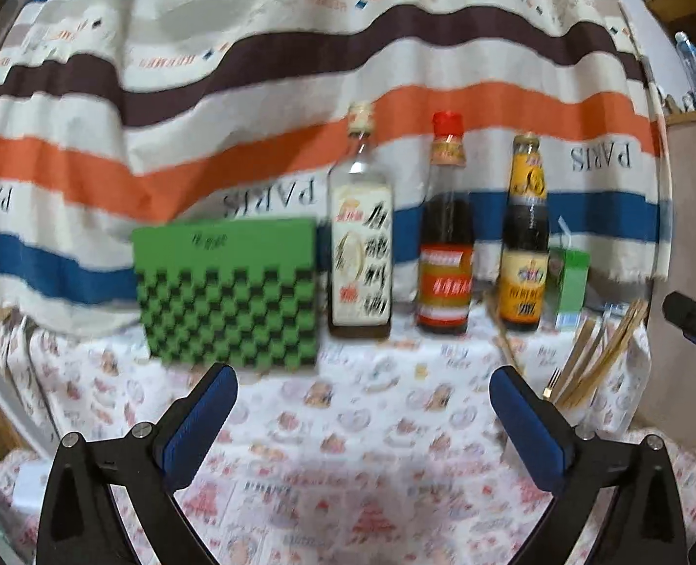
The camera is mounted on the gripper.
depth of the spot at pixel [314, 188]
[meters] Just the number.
0.370
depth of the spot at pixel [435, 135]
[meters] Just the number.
0.300
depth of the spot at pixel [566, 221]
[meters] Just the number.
0.347
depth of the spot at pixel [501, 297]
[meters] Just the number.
0.337
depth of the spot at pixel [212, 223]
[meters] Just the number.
0.228
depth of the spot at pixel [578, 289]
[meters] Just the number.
0.308
